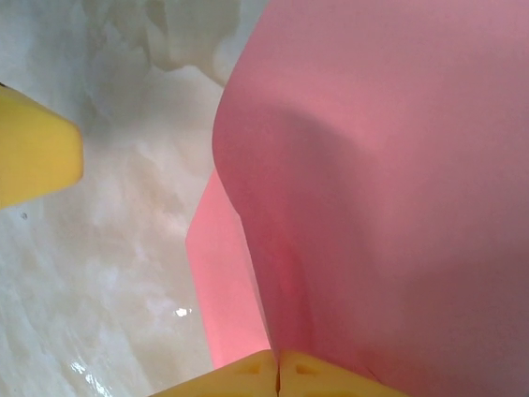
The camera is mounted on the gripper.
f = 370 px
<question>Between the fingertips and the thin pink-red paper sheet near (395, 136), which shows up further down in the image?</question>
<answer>The fingertips.</answer>
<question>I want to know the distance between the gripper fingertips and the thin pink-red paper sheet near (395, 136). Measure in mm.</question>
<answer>63 millimetres.</answer>
